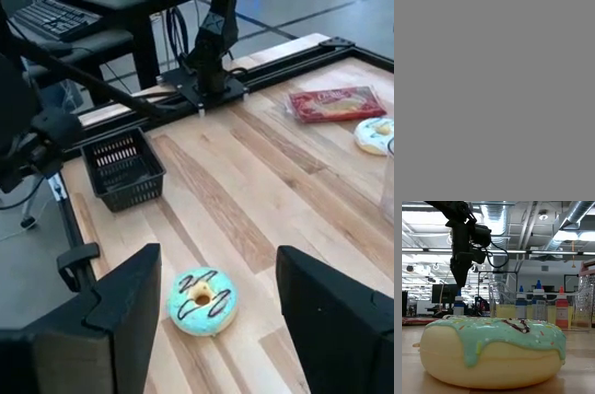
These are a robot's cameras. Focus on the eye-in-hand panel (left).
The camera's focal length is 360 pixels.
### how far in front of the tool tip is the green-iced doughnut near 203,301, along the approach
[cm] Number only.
24.6

